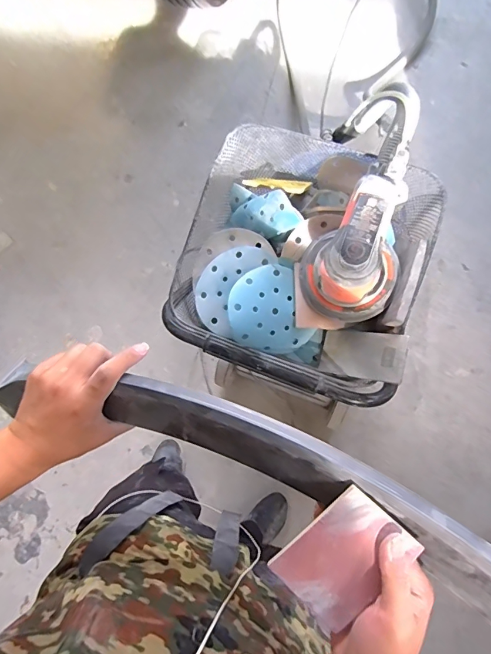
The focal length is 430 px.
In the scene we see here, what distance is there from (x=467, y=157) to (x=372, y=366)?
1.294m

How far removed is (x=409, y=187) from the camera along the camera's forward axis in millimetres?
657

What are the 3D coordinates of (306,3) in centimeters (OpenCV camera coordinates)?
(25.6, -136.2, 179.6)

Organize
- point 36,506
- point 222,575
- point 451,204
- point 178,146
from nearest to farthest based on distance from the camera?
point 222,575
point 36,506
point 451,204
point 178,146

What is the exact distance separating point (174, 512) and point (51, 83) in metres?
1.814

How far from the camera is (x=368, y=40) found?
5.666ft

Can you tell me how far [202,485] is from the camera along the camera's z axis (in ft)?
4.344

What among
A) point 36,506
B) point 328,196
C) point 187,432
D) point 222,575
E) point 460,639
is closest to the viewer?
point 187,432

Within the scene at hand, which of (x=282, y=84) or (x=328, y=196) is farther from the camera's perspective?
(x=282, y=84)

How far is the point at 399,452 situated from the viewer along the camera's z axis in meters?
1.358

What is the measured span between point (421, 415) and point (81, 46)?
1.993 metres

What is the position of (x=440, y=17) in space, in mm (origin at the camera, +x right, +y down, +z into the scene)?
(778, -1235, 1700)

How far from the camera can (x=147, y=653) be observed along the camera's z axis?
31.3 centimetres

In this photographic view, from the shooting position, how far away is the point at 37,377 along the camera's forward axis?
412mm

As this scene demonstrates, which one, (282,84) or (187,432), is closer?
(187,432)

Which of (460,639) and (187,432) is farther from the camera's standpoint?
(460,639)

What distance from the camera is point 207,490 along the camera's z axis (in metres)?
1.322

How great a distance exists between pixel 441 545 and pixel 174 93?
1.824m

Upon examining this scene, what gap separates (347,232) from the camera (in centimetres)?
54.6

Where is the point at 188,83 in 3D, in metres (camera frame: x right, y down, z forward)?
(-0.229, -0.983, 1.722)

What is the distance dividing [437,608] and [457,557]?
1099 millimetres

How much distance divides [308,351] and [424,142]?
1262mm

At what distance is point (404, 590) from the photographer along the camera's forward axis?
0.318 meters
